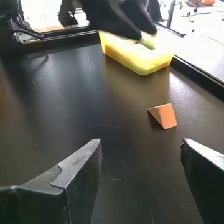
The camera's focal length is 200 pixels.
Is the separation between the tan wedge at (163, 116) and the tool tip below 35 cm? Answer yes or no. Yes
